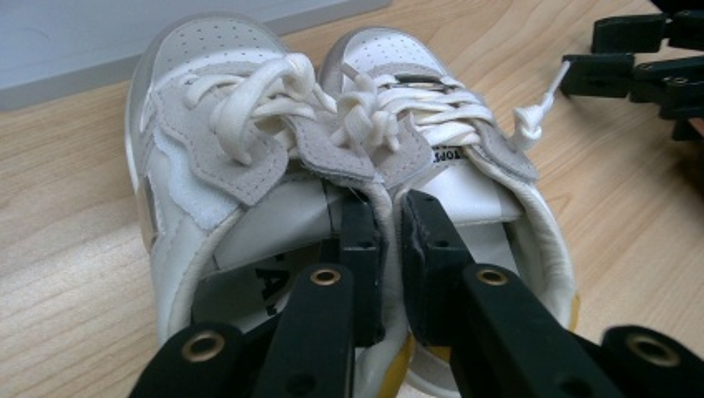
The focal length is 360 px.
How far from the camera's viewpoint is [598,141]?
231mm

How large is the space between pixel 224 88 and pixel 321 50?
123mm

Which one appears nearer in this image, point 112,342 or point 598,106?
point 112,342

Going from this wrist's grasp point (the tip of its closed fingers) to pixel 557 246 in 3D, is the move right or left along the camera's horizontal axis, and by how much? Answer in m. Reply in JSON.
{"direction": "right", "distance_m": 0.047}

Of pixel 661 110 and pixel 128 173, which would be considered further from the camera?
pixel 661 110

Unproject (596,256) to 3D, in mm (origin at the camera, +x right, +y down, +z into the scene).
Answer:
(134, 31, 196)

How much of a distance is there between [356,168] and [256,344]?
0.045 metres

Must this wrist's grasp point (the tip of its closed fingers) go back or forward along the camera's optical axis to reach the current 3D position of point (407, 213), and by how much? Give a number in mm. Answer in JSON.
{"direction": "back", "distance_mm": 23}

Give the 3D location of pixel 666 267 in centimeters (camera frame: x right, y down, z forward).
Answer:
(17.9, 3.9, 20.4)

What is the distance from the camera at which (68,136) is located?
15.6 centimetres

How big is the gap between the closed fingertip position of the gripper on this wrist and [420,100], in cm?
4.1

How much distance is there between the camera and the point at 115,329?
13.3 centimetres

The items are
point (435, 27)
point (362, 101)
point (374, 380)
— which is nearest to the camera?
point (374, 380)

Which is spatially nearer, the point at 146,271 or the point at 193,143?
the point at 193,143

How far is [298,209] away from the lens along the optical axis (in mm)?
88

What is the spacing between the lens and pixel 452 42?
0.235m

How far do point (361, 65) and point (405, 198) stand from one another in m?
0.079

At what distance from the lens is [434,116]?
113 millimetres

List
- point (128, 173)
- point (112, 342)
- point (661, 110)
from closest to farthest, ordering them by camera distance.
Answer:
point (112, 342)
point (128, 173)
point (661, 110)

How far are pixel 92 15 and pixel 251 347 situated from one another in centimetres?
19.2

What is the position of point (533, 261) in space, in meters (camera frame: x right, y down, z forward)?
(0.054, 0.019, 0.108)

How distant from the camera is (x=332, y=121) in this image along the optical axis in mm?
98

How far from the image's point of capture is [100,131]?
0.159 meters

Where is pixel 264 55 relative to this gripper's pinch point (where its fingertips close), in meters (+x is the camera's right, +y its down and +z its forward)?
(-0.039, -0.057, 0.009)

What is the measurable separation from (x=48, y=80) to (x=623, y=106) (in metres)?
0.334

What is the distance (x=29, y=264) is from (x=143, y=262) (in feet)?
0.128

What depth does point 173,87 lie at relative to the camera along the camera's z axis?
3.90 inches
